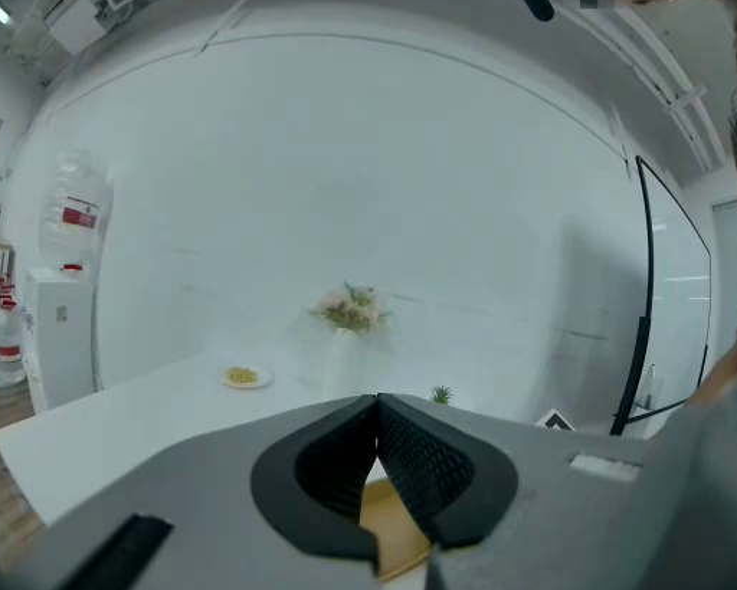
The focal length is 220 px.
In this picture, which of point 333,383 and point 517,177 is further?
point 517,177

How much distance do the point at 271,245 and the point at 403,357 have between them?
1.722ft

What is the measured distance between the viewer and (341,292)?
0.536 metres

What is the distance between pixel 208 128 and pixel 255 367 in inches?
35.39

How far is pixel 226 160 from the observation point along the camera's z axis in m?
0.606

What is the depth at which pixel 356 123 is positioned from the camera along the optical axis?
61.7cm

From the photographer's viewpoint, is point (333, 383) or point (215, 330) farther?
point (215, 330)

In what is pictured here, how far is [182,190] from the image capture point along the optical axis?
60.3 cm

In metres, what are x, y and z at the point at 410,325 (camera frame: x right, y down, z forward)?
(0.126, 0.093, 0.639)

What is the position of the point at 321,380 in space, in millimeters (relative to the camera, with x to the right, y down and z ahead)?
(-142, 261, 636)

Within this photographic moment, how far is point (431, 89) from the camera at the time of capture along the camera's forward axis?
0.621 meters

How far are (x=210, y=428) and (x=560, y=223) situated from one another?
3.966 ft

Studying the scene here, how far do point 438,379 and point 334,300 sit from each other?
41.1cm

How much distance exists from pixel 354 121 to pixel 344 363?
2.512 feet

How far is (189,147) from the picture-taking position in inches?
23.54

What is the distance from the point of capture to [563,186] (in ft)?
2.127

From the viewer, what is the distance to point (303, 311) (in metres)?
0.629

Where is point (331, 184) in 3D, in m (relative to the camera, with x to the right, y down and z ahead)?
(-0.115, -0.339, 0.621)

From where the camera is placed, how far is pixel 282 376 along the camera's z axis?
624 mm

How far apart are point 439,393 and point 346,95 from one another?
3.411 feet
